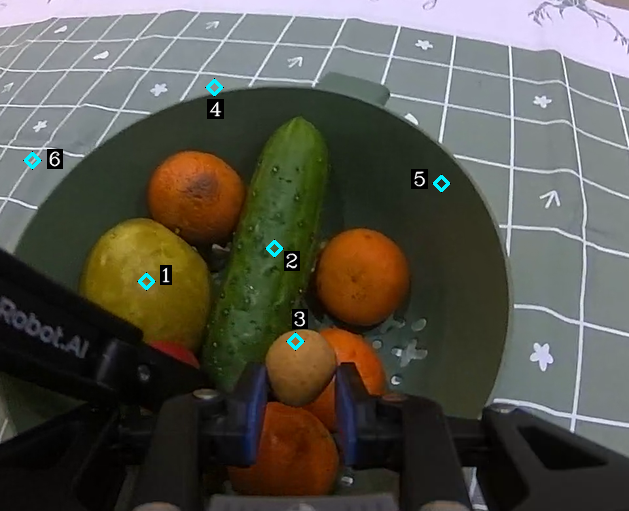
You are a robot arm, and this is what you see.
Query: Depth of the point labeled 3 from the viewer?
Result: 14 cm
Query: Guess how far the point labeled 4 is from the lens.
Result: 35 cm
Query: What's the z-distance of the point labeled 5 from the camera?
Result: 20 cm
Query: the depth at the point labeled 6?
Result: 33 cm
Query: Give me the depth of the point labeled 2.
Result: 20 cm
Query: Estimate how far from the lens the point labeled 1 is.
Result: 19 cm
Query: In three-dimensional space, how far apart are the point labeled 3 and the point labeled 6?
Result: 30 cm
